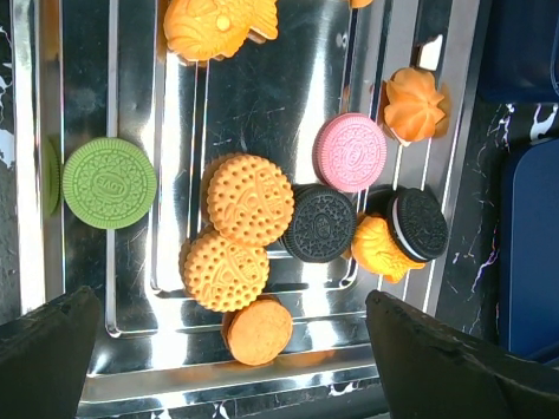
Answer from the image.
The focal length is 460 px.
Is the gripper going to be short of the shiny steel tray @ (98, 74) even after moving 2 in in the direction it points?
yep
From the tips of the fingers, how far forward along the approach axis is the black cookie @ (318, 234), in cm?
The black cookie @ (318, 234) is 8.9 cm ahead.
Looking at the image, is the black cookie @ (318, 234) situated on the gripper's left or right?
It's right for the black cookie @ (318, 234).
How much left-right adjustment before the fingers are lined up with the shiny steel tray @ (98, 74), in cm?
6.5 cm left, approximately.
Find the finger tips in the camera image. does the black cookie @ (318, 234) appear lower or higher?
In the camera image, the black cookie @ (318, 234) appears higher than the finger tips.
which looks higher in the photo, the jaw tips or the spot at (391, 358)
The jaw tips are higher in the photo.
